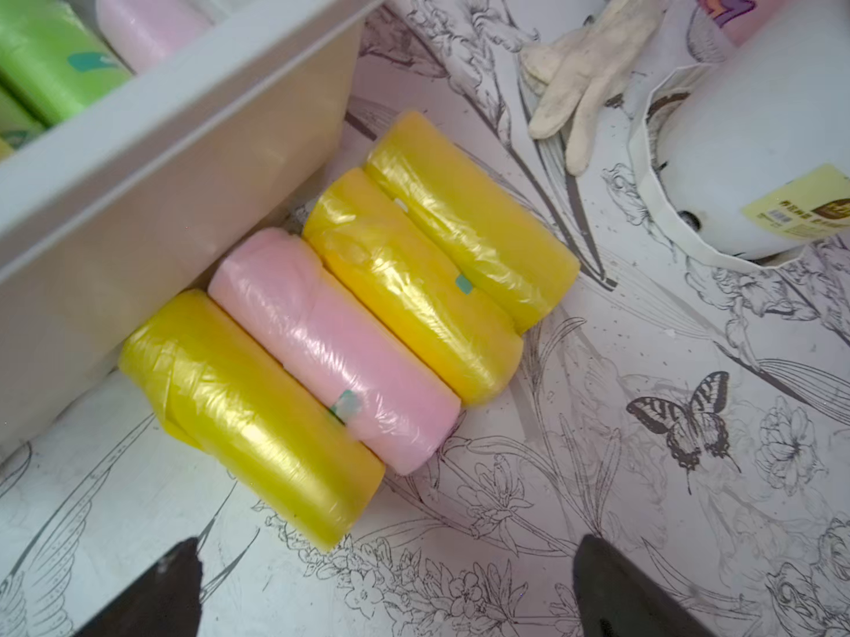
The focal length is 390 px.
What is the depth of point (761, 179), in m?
0.244
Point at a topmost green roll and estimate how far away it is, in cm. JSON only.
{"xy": [33, 39], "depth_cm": 18.5}
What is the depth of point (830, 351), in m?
0.309
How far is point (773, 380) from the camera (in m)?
0.292
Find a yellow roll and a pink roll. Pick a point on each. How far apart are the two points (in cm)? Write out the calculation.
Yellow roll: at (226, 399), depth ≈ 17.1 cm
Pink roll: at (273, 285), depth ≈ 18.5 cm
Offset in the image plane ≈ 5.1 cm
Depth offset = 18.5 - 17.1 = 1.4 cm
Total distance = sqrt(offset in the image plane^2 + depth offset^2) = sqrt(5.1^2 + 1.4^2) = 5.3 cm
